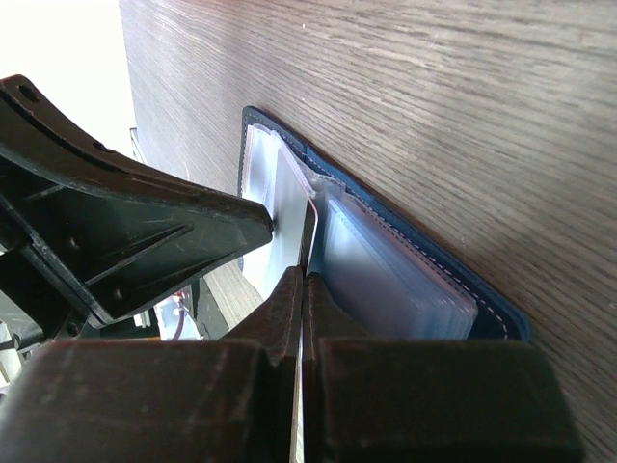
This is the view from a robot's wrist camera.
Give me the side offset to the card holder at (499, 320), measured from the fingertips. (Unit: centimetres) 4.7 centimetres right to line up with the card holder at (499, 320).
